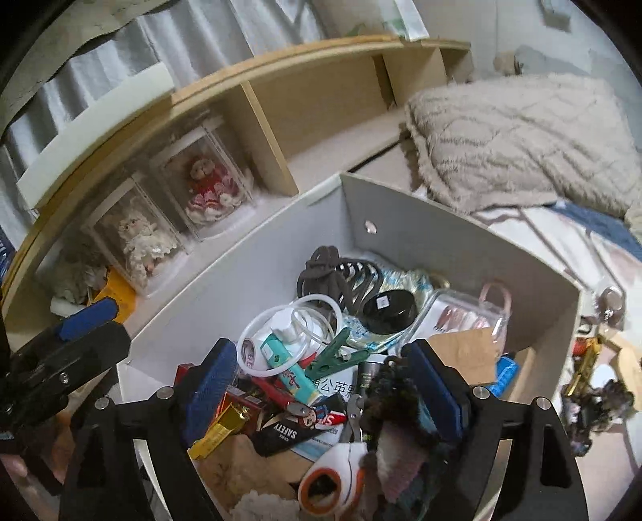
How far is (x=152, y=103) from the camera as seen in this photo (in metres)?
0.217

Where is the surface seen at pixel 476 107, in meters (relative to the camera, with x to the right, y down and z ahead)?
(0.296, -0.326, 0.326)

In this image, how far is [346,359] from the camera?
0.186 meters

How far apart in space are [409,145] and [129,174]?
2.112 ft

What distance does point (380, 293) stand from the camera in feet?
0.766

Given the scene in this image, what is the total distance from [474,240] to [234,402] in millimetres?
236

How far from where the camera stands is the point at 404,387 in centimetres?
12.3

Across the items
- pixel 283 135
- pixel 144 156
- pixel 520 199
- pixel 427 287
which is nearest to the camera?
pixel 427 287

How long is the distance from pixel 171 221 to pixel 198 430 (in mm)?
480

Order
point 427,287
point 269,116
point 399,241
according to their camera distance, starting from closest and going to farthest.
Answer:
1. point 427,287
2. point 399,241
3. point 269,116

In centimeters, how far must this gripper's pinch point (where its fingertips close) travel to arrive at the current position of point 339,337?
6.5

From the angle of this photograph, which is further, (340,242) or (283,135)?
(283,135)

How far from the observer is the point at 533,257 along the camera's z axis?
0.135 m

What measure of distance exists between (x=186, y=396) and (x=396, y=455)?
0.345ft

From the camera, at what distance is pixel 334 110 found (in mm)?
675

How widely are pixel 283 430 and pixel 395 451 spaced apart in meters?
0.087

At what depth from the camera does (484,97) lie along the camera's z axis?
33.0 centimetres

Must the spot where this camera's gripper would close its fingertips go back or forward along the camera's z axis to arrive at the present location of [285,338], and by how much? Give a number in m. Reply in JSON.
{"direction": "forward", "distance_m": 0.083}

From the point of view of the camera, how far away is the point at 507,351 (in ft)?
0.609

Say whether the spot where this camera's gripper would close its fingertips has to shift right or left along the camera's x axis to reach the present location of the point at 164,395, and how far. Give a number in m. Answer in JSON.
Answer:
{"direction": "left", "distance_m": 0.055}

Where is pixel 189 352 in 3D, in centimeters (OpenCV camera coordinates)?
(-14.0, 8.0, 22.4)

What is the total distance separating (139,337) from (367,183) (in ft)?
0.874

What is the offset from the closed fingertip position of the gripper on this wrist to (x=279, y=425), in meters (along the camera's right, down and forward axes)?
(-0.034, 0.076, 0.032)

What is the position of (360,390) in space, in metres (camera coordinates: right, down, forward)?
(0.025, 0.079, 0.156)

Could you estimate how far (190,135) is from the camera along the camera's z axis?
0.333m

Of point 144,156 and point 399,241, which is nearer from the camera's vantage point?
point 399,241

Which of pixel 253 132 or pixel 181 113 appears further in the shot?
pixel 253 132
